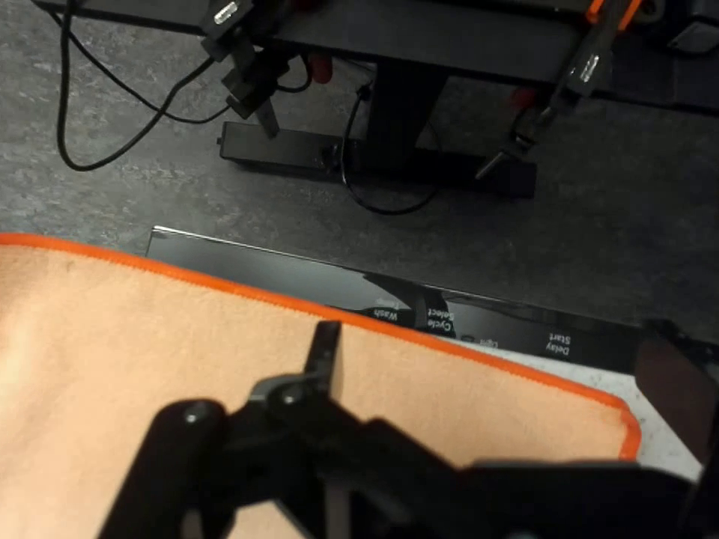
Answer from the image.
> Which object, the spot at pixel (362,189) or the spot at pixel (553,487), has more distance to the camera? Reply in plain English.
The spot at pixel (362,189), it's more distant.
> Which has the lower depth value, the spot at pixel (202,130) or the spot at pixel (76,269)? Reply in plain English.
The spot at pixel (76,269) is nearer the lens.
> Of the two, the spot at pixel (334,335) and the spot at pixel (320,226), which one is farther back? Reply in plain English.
The spot at pixel (320,226) is more distant.
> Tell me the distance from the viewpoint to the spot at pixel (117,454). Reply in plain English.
0.232 m or so.
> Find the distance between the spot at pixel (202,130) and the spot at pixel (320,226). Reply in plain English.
~0.317 m
